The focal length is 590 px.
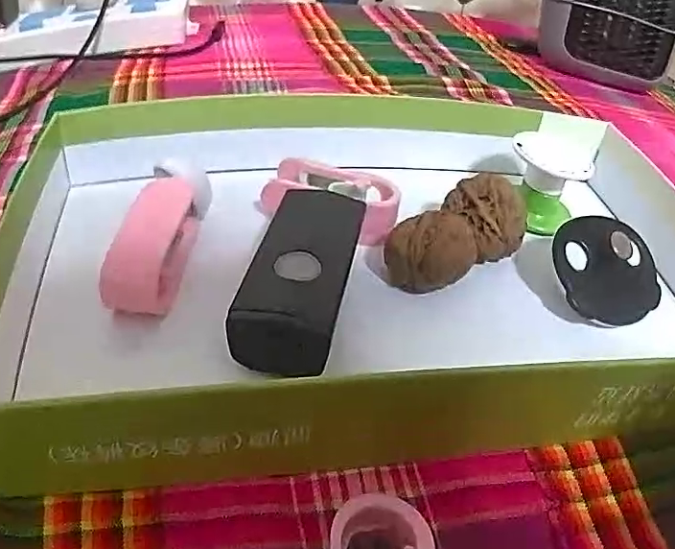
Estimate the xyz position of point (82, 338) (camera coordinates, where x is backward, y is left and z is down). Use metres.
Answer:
(-0.164, 0.076, 0.016)

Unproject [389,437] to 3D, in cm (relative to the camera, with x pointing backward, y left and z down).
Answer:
(-13.2, -1.2, 3.7)

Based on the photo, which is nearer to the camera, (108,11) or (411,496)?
(411,496)

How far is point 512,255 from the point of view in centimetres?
21.5

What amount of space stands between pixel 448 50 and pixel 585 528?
38.0cm

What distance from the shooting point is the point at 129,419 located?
0.366 ft

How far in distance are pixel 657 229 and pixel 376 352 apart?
142 millimetres

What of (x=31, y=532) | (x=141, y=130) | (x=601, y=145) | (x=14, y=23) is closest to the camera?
(x=31, y=532)

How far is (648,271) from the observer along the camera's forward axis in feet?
0.633

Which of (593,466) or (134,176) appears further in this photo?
(134,176)

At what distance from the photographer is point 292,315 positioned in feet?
0.480

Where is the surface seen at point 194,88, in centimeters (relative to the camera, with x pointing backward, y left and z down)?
(-31.6, 7.9, -10.7)

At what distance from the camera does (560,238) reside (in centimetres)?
19.2

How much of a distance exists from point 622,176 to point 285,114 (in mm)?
149

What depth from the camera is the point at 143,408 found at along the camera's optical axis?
0.361 feet

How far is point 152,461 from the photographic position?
0.400ft

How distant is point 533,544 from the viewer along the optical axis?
0.416 feet

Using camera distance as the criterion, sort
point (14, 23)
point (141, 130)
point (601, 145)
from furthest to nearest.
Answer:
point (14, 23) > point (601, 145) > point (141, 130)

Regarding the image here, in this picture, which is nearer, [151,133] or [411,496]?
[411,496]

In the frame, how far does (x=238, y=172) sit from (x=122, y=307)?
0.308 feet

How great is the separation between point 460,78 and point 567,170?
0.613 ft

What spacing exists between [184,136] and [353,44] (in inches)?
8.90

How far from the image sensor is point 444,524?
13.0 centimetres
